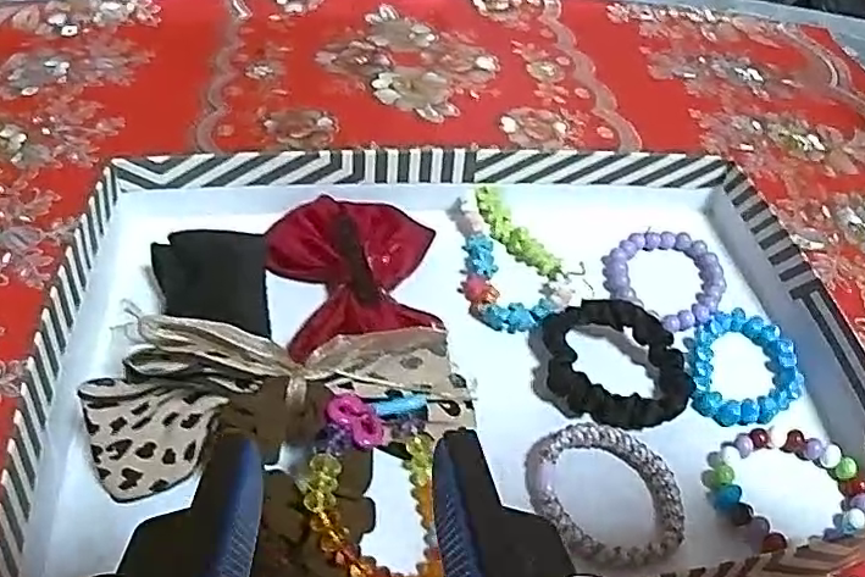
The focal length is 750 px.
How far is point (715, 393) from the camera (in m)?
0.285
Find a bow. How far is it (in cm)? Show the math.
Location: (197, 379)
Endpoints: (84, 419), (446, 341)
Size in the image = sqrt((446 - 84)^2 + (419 - 341)^2) = 370 px
Real size ≈ 13.4 cm
Distance = focal length * real size / size in the image = 750 * 13.4 / 370 = 27.2 cm
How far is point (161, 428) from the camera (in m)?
0.257
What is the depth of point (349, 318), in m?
0.305
